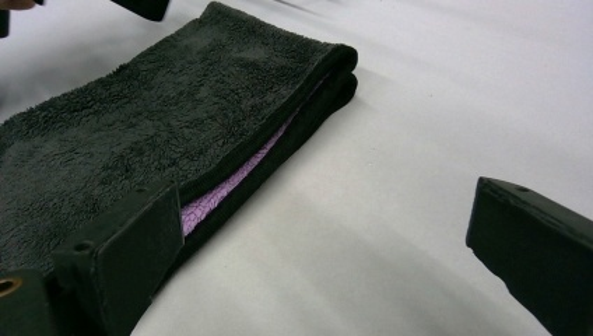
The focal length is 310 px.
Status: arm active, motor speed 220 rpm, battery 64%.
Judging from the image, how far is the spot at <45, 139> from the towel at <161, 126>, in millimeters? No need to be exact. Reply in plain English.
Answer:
Roughly 74 mm in a straight line.
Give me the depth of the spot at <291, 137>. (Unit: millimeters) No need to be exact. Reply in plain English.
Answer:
Estimated at 162 mm.
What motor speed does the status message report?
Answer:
220 rpm
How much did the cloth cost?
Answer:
I can't tell from the photo.
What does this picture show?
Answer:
A folded dark fuzzy cloth with some purple showing between its layers lies on a pale surface, with dark gripper fingers at the edges of the view.
